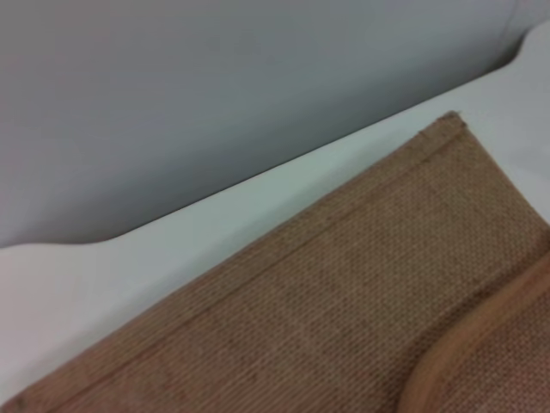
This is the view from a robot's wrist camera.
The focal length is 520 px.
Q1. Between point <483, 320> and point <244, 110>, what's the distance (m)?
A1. 0.18

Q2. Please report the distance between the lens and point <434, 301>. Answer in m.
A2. 0.28

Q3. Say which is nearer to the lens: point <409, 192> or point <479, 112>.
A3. point <409, 192>

